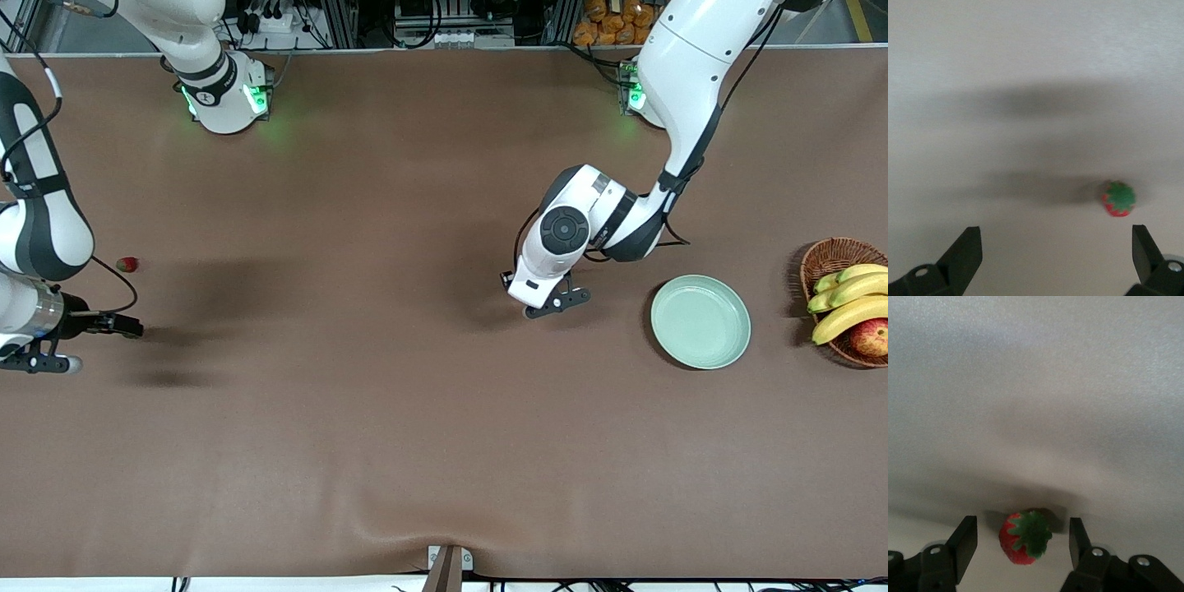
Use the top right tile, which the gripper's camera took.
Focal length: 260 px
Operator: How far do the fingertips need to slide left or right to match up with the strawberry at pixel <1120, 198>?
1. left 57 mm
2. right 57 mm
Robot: 2
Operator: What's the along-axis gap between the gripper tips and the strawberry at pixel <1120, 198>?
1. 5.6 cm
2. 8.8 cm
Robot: 2
